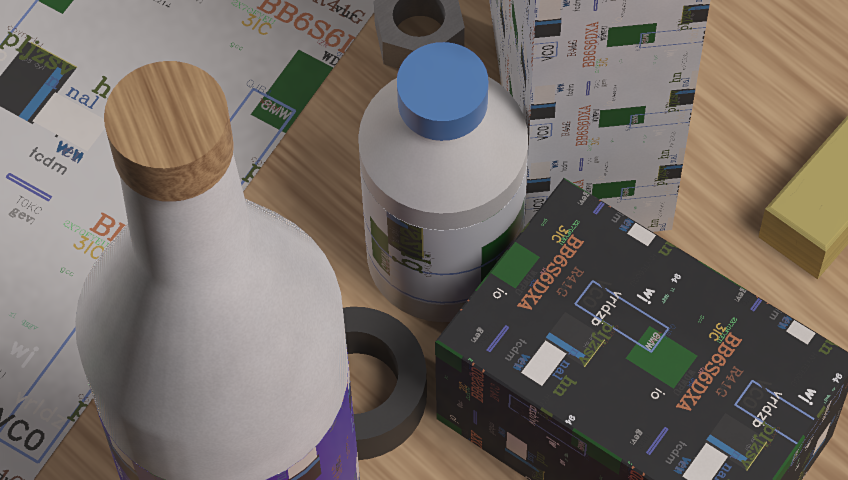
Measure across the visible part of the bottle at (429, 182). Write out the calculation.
Actual span ≈ 5.6 cm
Opposite edges: (361, 182), (525, 182)
Apparent span = 525 - 361 = 164 px
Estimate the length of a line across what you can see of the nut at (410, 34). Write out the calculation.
Actual span ≈ 3.3 cm
Opposite edges: (377, 34), (464, 34)
Apparent span = 464 - 377 = 87 px
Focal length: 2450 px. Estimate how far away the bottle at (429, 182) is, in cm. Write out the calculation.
Distance = focal length × actual span / apparent span = 2450 × 5.6 / 164 = 83.7 cm
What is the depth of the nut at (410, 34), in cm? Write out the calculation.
Distance = focal length × actual span / apparent span = 2450 × 3.3 / 87 = 92.9 cm
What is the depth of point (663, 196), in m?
0.890
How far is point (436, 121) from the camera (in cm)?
79.6
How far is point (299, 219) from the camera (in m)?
0.919
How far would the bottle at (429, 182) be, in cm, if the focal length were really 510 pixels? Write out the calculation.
Distance = focal length × actual span / apparent span = 510 × 5.6 / 164 = 17.4 cm
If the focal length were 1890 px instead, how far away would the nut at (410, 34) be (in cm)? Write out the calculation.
Distance = focal length × actual span / apparent span = 1890 × 3.3 / 87 = 71.7 cm
